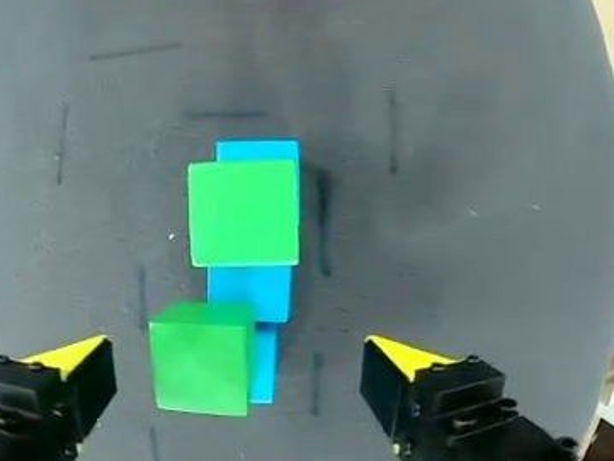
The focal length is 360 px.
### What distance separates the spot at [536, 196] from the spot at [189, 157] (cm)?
About 17.8 cm

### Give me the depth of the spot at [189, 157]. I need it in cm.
About 15.3 cm

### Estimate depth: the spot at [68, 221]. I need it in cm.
About 15.0 cm

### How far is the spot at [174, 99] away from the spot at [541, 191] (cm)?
About 19.4 cm

